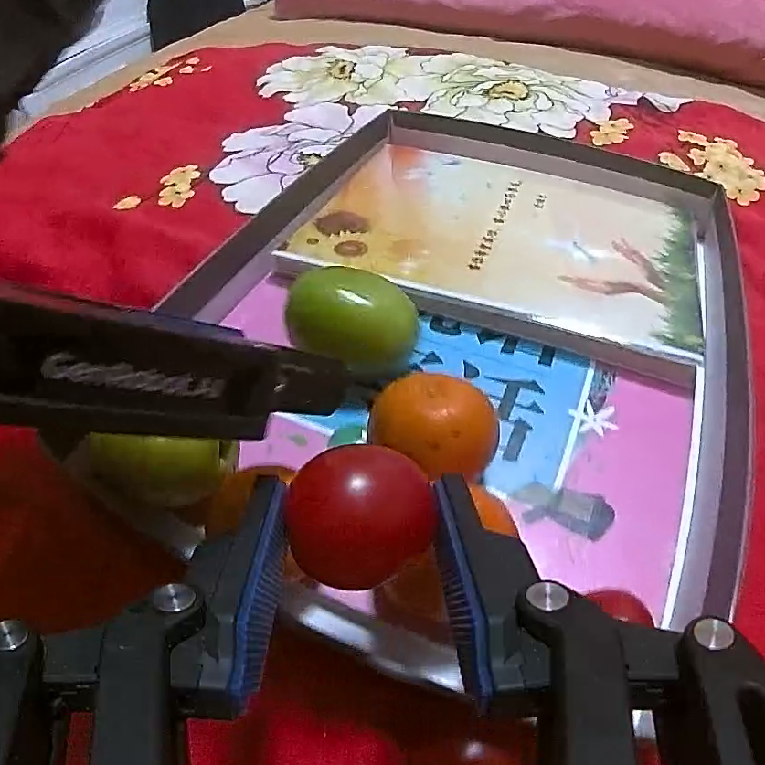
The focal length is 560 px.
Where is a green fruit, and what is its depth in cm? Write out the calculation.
Location: (352, 319)
Edge pixels: (289, 287), (413, 350)
Apparent size = √((413 − 289)² + (350 − 287)²) = 139 px
Real size ≈ 5.4 cm
Distance = focal length × real size / apparent size = 560 × 5.4 / 139 = 21.8 cm
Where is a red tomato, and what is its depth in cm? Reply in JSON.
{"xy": [361, 515], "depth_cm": 10.3}
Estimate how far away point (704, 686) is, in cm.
5.3
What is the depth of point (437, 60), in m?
0.469
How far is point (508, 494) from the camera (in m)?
0.184
